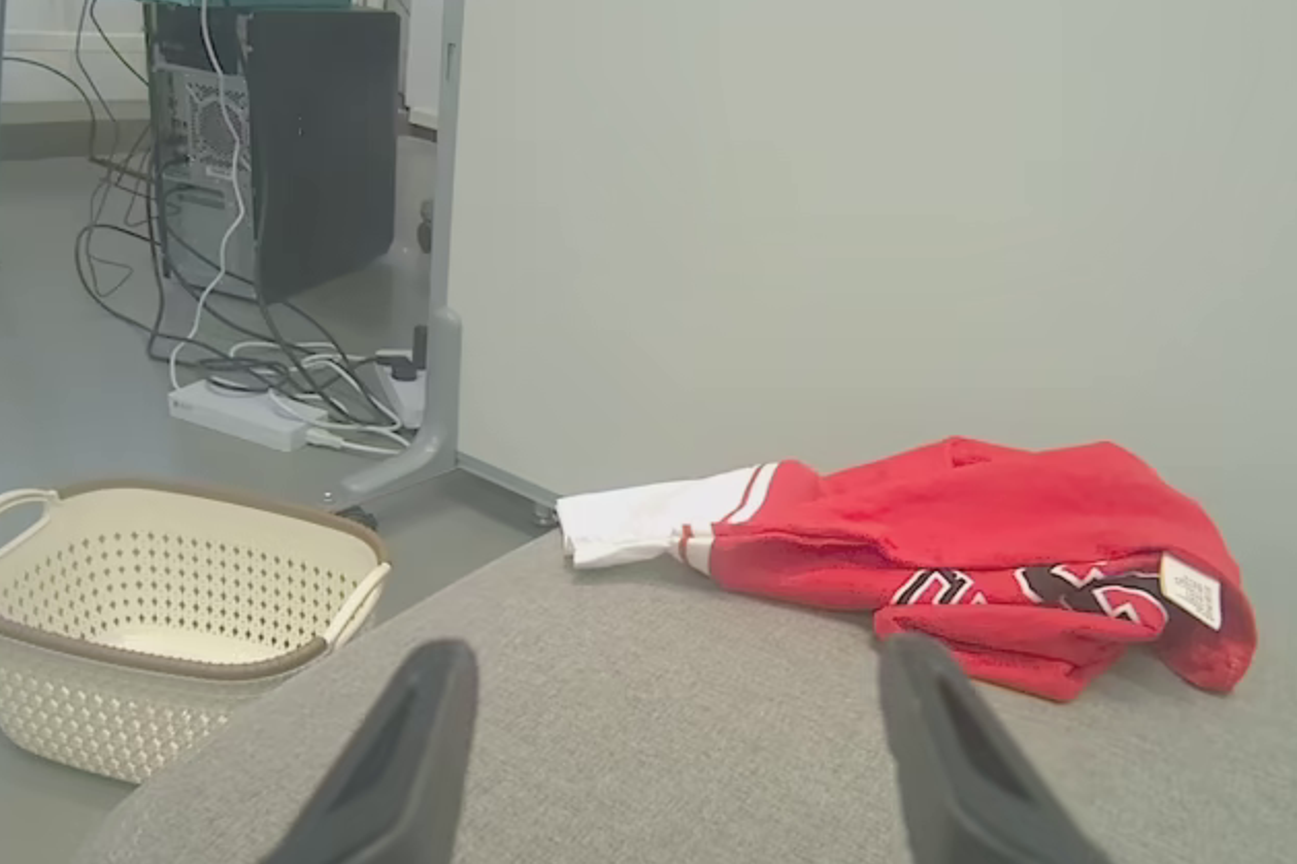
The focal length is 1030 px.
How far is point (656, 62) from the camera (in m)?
0.911
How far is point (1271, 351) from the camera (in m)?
0.736
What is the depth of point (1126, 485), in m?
0.457
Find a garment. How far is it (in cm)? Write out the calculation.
Location: (1005, 561)
Edge pixels: (568, 556), (1242, 575)
Size in the image = sqrt((1242 - 568)^2 + (575 - 556)^2) = 674 px
Actual size ≈ 28.0 cm
Depth = focal length * actual size / size in the image = 1030 * 28.0 / 674 = 42.8 cm
